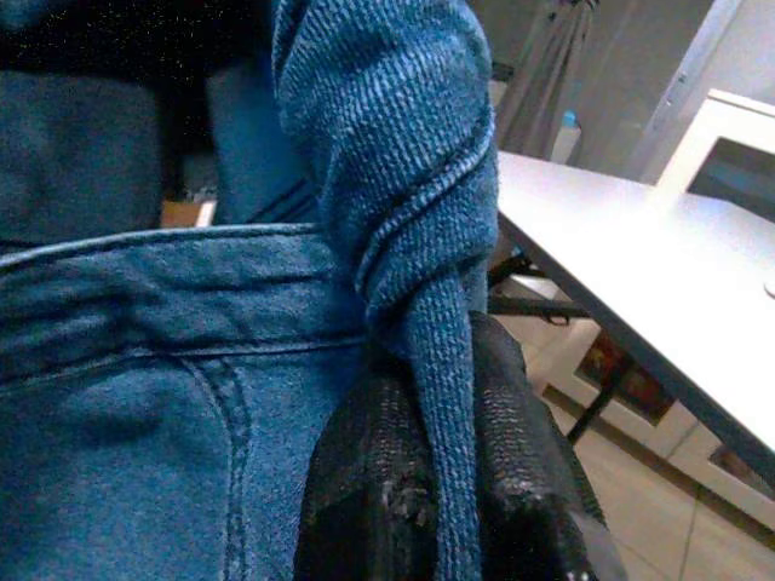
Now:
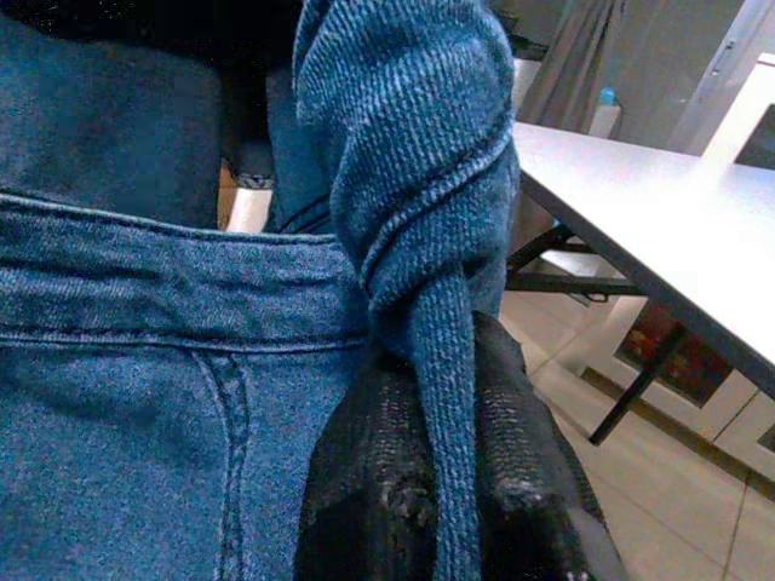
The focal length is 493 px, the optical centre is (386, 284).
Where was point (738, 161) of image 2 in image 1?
[689, 191]
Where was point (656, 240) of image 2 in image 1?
[612, 272]
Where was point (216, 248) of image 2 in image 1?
moved
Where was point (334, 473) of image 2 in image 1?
on the gripper
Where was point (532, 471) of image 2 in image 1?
on the gripper
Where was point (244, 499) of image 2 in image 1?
moved
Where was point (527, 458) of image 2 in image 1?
on the gripper
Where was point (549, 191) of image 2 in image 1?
[509, 221]
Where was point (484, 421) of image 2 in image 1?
on the gripper
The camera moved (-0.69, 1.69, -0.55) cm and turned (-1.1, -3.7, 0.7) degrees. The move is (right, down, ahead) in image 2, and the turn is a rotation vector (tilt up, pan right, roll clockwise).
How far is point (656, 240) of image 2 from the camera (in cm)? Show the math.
Match in image 1: (612, 272)
Lens distortion: small
With the camera's turn undone = (612, 272) rotated by (1.1, 3.7, -0.7) degrees = (652, 259)
Parallax in y = 259 - 240 = 19 px
Pixels from centre = 259 - 284 = -25 px
Depth = (focal length * move down - pixels from centre * move ahead) / parallax = (493 * 1.69 - (-25) * (-0.55)) / 19 = (833.17 - 13.75) / 19 = 819.42 / 19 = 43.1 cm
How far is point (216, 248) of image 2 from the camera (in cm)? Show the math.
Match in image 1: it moved, so can't triangulate
Depth by eye: about 10.8 cm
